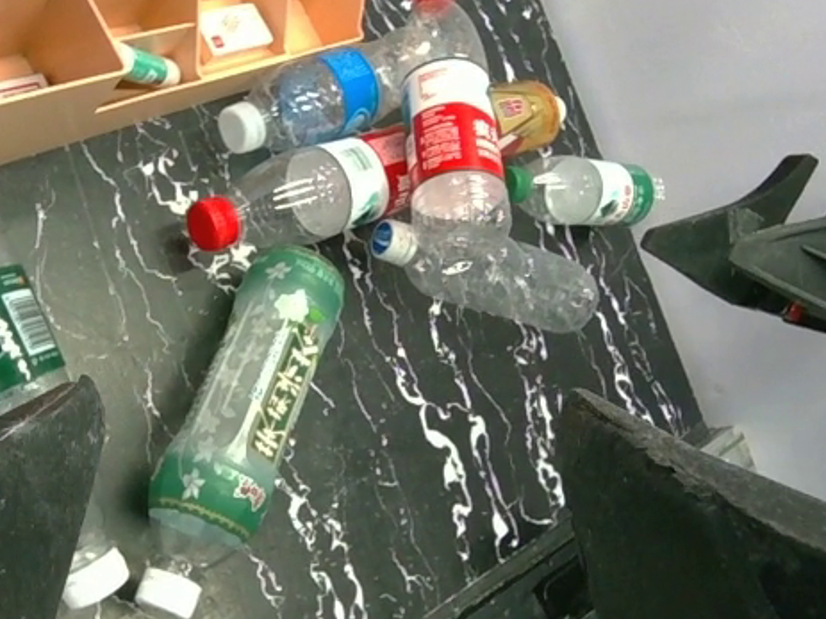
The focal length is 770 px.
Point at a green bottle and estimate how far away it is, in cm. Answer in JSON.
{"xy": [218, 466], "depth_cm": 39.4}
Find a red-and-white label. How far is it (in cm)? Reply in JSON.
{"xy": [455, 136], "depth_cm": 50.0}
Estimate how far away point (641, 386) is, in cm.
76.2
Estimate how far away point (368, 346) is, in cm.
56.4
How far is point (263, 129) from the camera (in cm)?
50.2
